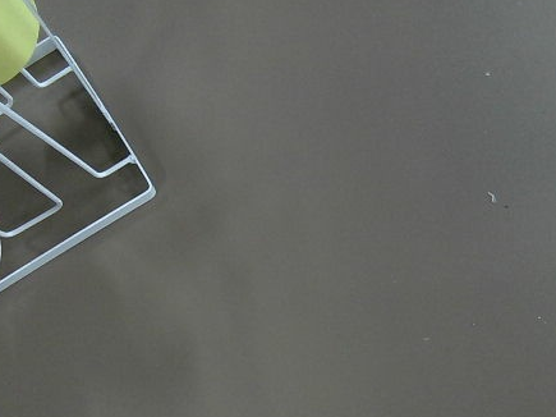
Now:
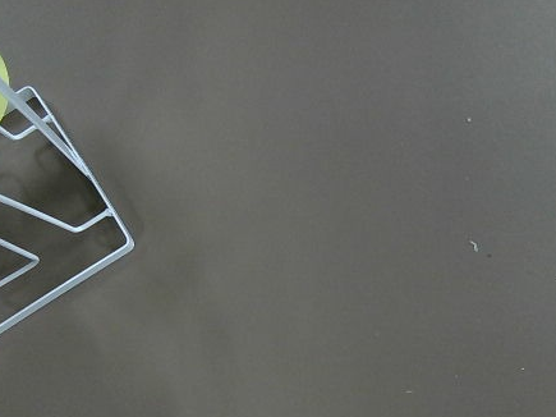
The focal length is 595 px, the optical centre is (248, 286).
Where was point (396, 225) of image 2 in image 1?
[415, 176]
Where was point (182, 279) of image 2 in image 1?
[202, 226]
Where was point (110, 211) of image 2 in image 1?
[133, 158]
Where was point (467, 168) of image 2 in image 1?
[485, 121]
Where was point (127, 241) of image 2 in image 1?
[149, 187]
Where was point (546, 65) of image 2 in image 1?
out of view
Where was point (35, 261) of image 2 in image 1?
[58, 205]
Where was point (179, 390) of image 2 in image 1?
[198, 335]
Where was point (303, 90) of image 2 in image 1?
[324, 43]
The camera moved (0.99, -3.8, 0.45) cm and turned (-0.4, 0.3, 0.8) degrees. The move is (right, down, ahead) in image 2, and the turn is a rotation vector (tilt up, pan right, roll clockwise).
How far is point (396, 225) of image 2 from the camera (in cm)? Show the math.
Match in image 1: (415, 176)
Lens distortion: small
Corrected for the turn = (415, 176) rotated by (0.4, -0.3, -0.8) degrees = (410, 170)
Shift in y = 170 - 225 = -55 px
Pixels from centre = 170 - 286 = -116 px
Depth = (focal length * move down - pixels from centre * move ahead) / shift = (595 * (-3.8) - (-116) * 0.45) / (-55) = (-2261 - (-52.2)) / (-55) = -2208.8 / (-55) = 40.2 cm
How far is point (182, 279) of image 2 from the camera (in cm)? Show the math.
Match in image 1: (202, 226)
Lens distortion: small
Corrected for the turn = (202, 226) rotated by (0.4, -0.3, -0.8) degrees = (198, 222)
Shift in y = 222 - 279 = -57 px
Pixels from centre = 222 - 286 = -64 px
Depth = (focal length * move down - pixels from centre * move ahead) / shift = (595 * (-3.8) - (-64) * 0.45) / (-57) = (-2261 - (-28.8)) / (-57) = -2232.2 / (-57) = 39.2 cm
